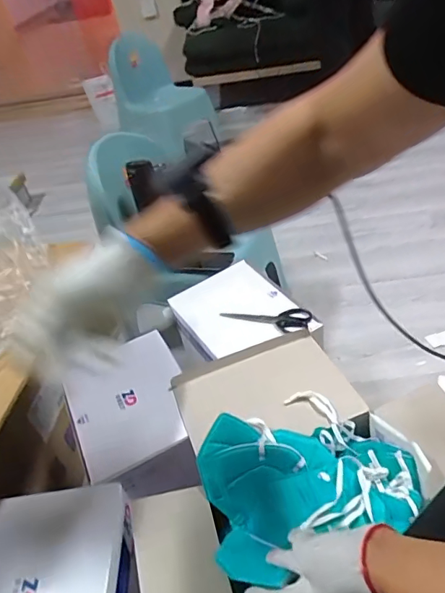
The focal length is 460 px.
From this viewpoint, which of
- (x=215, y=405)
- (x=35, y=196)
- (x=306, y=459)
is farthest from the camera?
(x=35, y=196)

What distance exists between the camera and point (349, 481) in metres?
0.564

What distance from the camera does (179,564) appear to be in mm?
540

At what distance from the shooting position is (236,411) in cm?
78.1

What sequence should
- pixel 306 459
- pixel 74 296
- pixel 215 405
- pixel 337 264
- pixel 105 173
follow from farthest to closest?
pixel 337 264 → pixel 105 173 → pixel 215 405 → pixel 306 459 → pixel 74 296

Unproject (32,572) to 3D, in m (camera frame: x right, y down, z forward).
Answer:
(-0.233, 0.341, 0.566)

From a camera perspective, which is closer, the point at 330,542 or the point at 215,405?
the point at 330,542

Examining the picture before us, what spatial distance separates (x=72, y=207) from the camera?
2345 mm

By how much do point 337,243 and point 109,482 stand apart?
4.109 ft

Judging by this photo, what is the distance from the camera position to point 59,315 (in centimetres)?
44.1

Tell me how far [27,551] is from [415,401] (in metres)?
0.567

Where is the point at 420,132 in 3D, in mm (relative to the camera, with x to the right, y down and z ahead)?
(149, -123, 339)

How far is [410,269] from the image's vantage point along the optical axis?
4.987ft

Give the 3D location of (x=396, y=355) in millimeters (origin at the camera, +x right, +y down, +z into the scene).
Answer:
(487, 163, 1231)

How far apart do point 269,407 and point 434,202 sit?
4.438 feet

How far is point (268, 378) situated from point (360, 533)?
418 millimetres

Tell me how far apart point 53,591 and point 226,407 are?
13.92 inches

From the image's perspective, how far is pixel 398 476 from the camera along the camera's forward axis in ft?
1.818

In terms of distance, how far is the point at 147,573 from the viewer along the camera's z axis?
529mm

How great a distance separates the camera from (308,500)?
0.534 meters

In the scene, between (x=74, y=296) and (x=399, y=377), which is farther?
(x=399, y=377)

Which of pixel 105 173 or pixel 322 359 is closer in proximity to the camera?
pixel 322 359

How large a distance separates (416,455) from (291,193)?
0.376m
